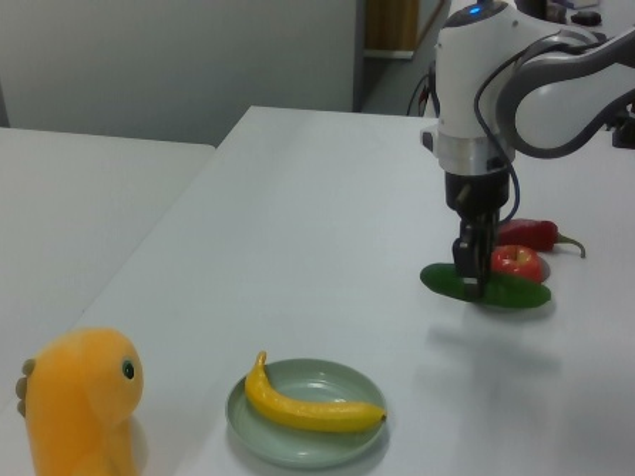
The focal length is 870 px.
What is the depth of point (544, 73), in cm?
86.4
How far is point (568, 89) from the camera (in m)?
0.852
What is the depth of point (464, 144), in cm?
100.4
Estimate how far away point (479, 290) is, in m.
1.128
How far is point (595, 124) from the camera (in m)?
0.868
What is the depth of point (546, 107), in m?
0.862
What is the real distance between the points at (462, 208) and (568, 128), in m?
0.207
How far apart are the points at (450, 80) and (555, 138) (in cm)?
15.2
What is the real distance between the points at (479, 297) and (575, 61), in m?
0.353
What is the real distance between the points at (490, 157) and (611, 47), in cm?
19.5
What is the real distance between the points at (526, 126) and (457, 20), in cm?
16.0
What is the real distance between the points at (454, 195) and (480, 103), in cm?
12.6
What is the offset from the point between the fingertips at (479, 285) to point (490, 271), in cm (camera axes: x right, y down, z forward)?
1.7, -1.9, 0.5
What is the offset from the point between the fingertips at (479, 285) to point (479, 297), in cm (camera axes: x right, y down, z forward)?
-0.7, 1.6, -2.3
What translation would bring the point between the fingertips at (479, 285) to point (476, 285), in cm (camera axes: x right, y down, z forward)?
-1.6, 0.3, -3.9
